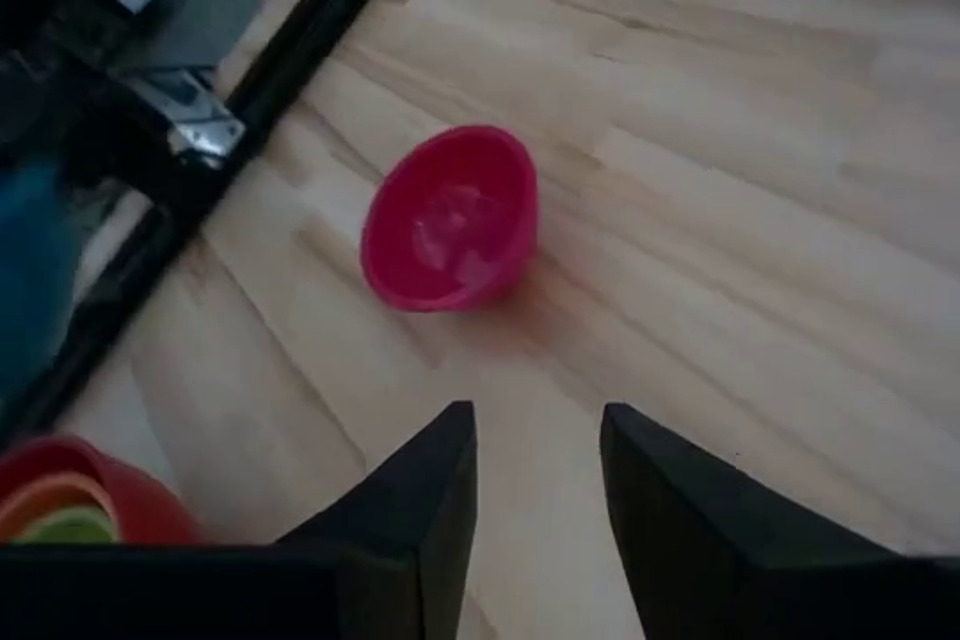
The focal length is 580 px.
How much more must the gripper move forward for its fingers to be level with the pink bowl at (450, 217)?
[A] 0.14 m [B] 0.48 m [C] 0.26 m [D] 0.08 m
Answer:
[C]
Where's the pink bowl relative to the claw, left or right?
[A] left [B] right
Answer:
[A]
